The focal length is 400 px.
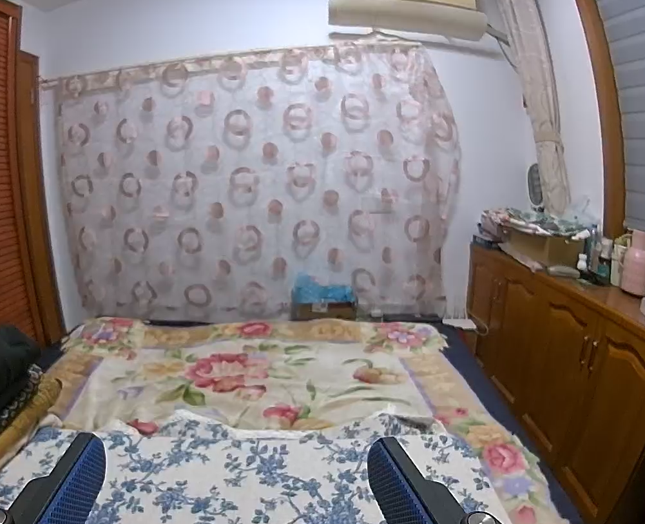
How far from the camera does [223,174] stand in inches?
81.46

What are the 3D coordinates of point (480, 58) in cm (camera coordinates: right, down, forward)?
(99.5, -123.5, 203.1)

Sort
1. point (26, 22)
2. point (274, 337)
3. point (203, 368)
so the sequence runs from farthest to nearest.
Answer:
point (26, 22) > point (274, 337) > point (203, 368)

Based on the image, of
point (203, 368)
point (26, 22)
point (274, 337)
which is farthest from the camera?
point (26, 22)

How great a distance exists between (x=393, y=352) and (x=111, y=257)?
168.1 centimetres

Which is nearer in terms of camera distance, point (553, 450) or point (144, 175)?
point (553, 450)

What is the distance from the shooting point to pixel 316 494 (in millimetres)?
356

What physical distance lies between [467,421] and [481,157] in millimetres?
1686

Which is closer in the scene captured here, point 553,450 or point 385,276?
point 553,450

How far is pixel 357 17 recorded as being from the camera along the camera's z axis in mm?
1855

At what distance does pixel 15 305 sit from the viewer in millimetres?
1052

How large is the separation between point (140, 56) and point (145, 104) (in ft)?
1.050

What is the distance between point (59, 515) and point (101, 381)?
1159mm

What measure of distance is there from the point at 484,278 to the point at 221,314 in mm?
1493

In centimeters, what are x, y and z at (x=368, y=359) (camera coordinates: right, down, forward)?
(15.5, 31.4, 127.3)

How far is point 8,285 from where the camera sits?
40.18 inches

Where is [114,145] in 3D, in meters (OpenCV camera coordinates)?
(-1.126, -0.709, 1.968)

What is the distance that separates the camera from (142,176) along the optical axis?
2020 mm

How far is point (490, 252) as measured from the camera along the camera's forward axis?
199.1cm

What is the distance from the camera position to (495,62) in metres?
2.036

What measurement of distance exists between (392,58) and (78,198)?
1.953 meters

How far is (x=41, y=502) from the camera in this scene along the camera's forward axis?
0.197 ft

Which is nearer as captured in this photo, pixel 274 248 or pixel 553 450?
pixel 553 450
